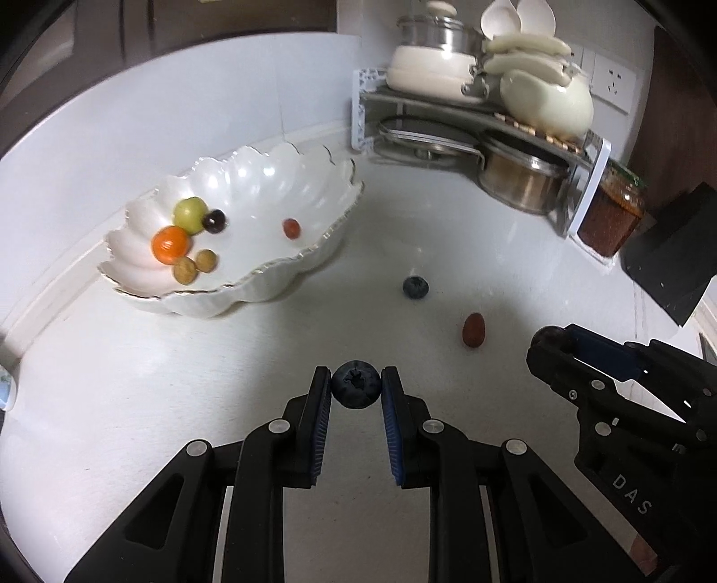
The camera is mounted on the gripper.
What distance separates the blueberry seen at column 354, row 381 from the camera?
11.5 cm.
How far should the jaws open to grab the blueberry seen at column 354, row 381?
2.1 cm.
